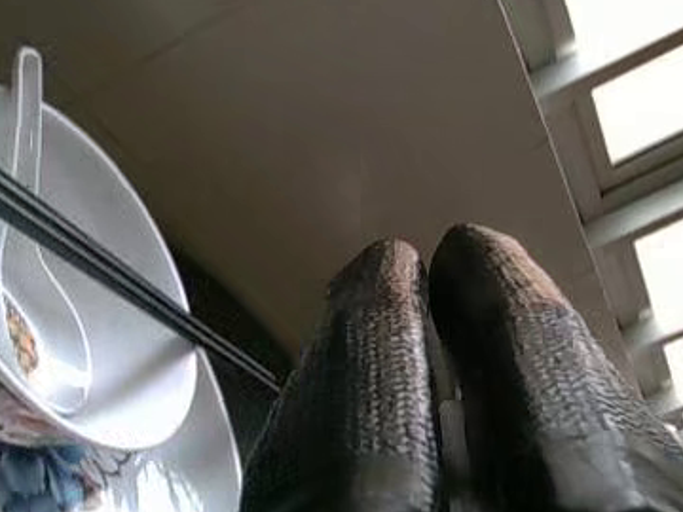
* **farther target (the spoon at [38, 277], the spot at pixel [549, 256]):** spot at pixel [549, 256]
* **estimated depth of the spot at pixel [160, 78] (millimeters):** 421
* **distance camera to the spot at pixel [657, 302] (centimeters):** 85.6
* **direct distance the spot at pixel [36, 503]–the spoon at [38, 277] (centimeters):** 7.4
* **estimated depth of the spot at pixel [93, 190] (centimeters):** 26.2
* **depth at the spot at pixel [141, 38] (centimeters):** 40.0
